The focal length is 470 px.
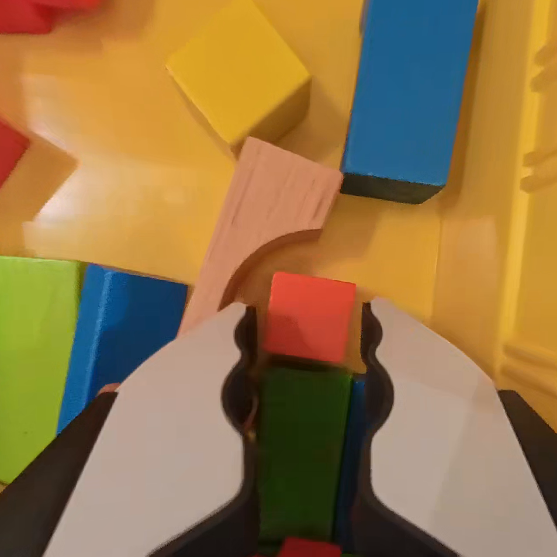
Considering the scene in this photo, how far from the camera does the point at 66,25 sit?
172 millimetres

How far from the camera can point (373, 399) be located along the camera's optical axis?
0.102 m

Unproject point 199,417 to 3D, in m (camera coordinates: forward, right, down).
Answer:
(0.086, -0.014, 0.027)

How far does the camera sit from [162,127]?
0.170 meters

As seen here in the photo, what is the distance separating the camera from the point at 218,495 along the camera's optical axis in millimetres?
69

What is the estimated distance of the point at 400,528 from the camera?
0.063 meters

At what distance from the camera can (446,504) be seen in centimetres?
6.5

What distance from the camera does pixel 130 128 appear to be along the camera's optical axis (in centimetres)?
17.1

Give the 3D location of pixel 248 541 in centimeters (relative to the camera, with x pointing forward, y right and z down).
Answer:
(7.1, -0.5, 4.3)

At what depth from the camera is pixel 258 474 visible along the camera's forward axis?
0.150m

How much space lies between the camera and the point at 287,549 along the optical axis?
13.9 cm

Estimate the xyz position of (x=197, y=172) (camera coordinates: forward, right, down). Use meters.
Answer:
(0.170, -0.026, -0.034)
